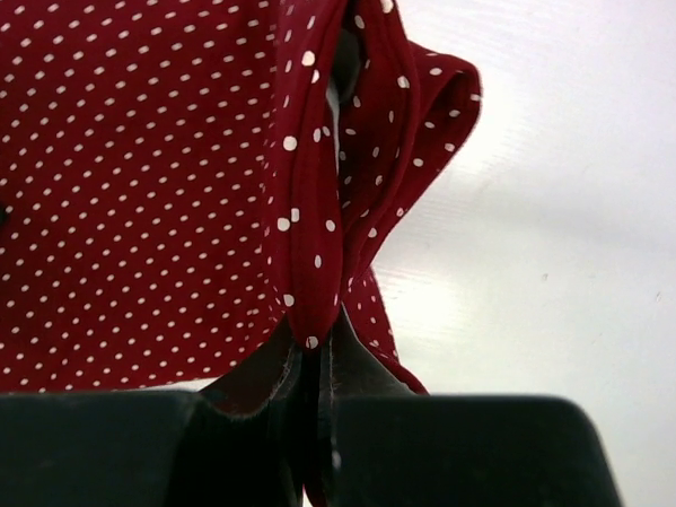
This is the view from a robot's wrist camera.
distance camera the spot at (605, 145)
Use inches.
11.8 inches or so.
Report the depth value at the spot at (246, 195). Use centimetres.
27.6 centimetres, roughly.
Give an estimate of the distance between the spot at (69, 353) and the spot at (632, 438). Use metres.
The distance is about 0.436 metres.
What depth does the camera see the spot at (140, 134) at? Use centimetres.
Its depth is about 26.4 centimetres.
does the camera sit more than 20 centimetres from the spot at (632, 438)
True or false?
True
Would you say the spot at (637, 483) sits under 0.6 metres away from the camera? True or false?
True
